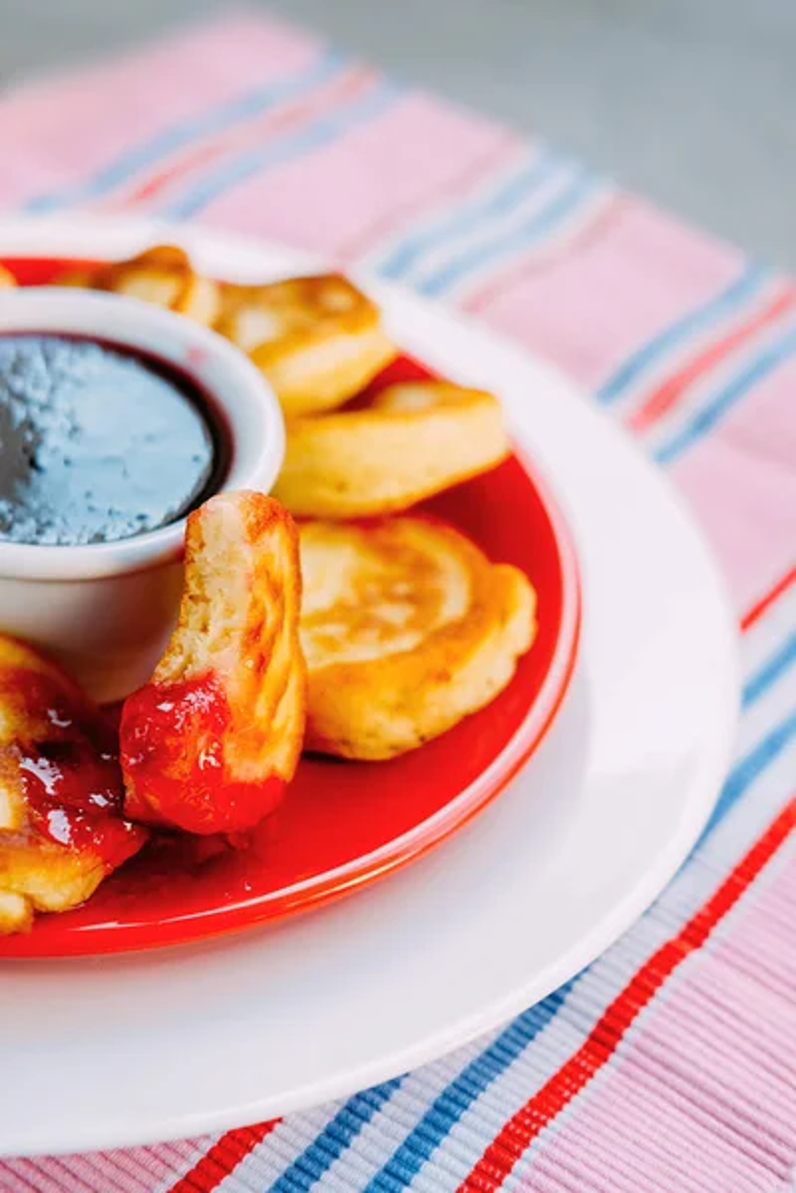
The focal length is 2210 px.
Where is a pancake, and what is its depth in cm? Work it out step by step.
Pixel: (221, 677)
Opposite edges: (190, 832), (261, 494)
Span in the image = sqrt((261 - 190)^2 + (832 - 494)^2) = 345 px
Physical span: about 6.3 cm
Distance from the camera = focal length * physical span / span in the image = 2210 * 6.3 / 345 = 40.4 cm
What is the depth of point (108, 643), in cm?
45.0
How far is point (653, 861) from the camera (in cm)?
44.2
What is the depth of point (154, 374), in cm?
50.0
